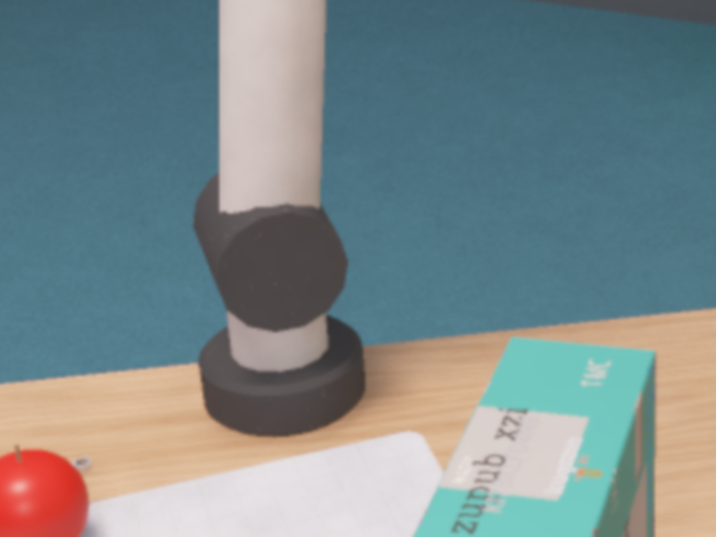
(1) Which is farther from the spot the photo was taken from, pixel column 368, row 275 or pixel column 312, row 122?
Solution: pixel column 368, row 275
(2) Pixel column 394, row 320 is how far from the camera? Report lengths in centimeters.
Solution: 250.4
(3) Pixel column 257, row 268 to pixel column 344, row 364, how far? Report lengths in centimeters.
Solution: 8.8
(4) Give me the range from the camera to pixel column 669, row 251. Report lengths in centimeters.
Solution: 263.6
(5) quick check: pixel column 540, row 481 or pixel column 344, row 364 closer to cam?
Solution: pixel column 540, row 481
(6) Depth reading at pixel column 257, row 268? Report lengths in centimeters.
Solution: 93.5
